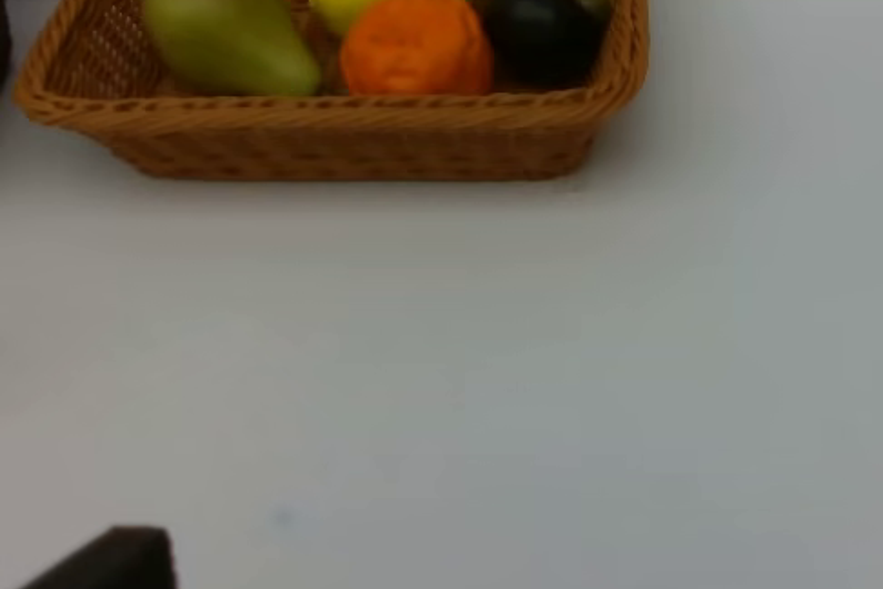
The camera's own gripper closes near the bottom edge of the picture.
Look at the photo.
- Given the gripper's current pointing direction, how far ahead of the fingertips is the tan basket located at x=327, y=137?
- It's 41.0 cm.
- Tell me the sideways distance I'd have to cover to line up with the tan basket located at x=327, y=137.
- Estimate: 12.2 cm left.
